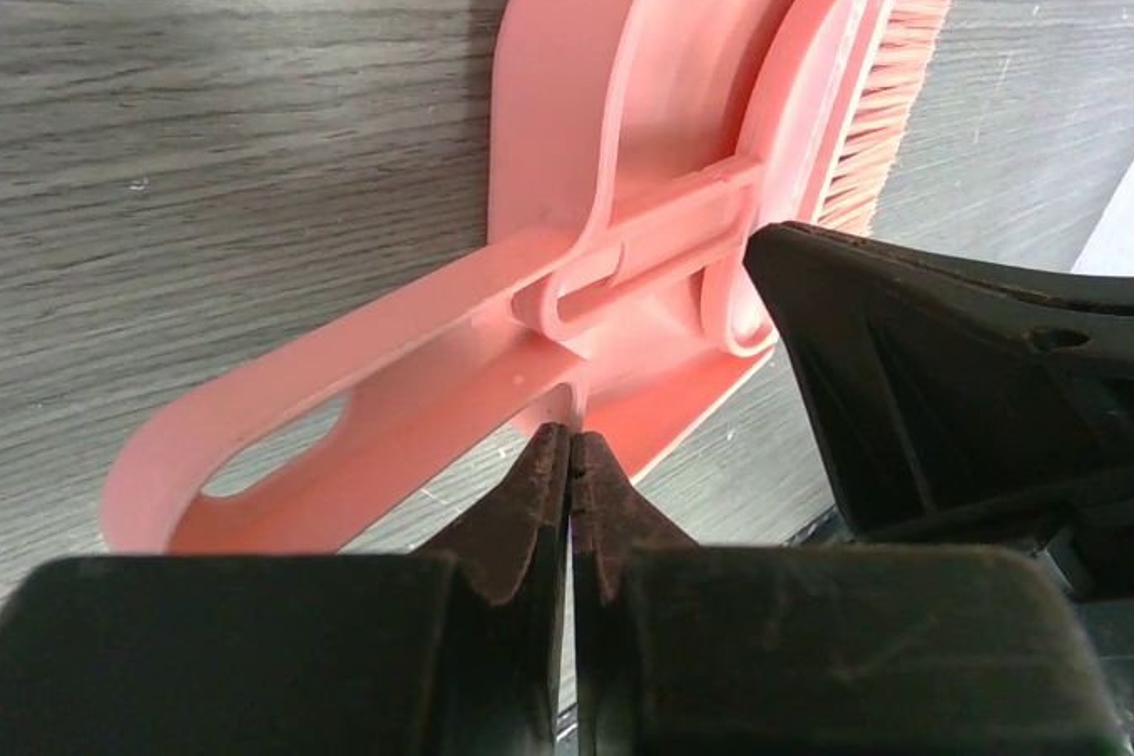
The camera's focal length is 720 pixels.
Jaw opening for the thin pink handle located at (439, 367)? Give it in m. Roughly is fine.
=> Maybe 0.03 m.
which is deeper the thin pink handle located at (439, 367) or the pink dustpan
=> The pink dustpan.
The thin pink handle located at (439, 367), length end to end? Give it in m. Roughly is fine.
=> Estimated 0.07 m.
